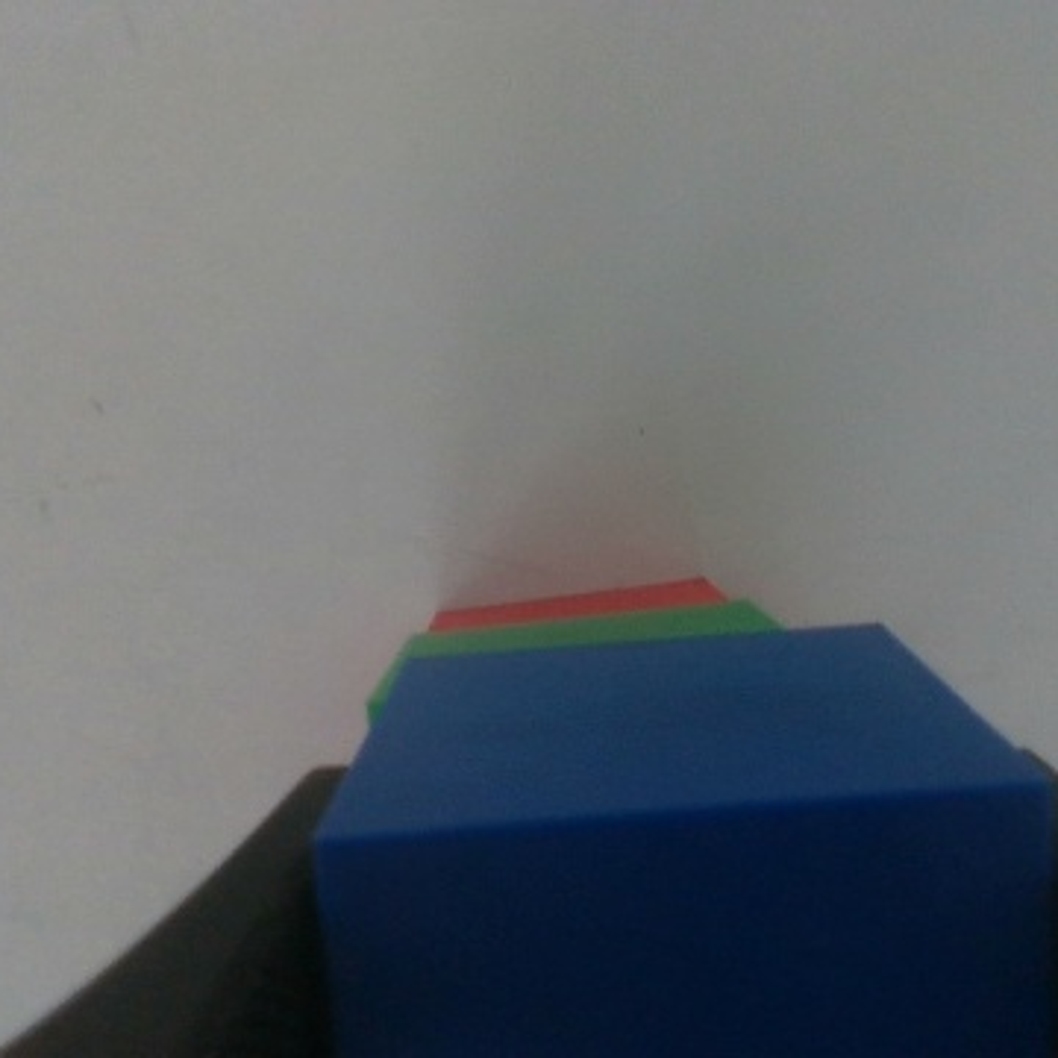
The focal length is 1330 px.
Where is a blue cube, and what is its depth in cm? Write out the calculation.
Pixel: (683, 847)
Opposite edges: (315, 846), (1047, 839)
Apparent size = sqrt((1047 - 315)^2 + (846 - 839)^2) = 732 px
Physical size ≈ 5.5 cm
Depth = focal length * physical size / apparent size = 1330 * 5.5 / 732 = 10.0 cm
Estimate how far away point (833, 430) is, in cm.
25.5
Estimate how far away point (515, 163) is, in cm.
24.7
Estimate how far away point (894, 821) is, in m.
0.106
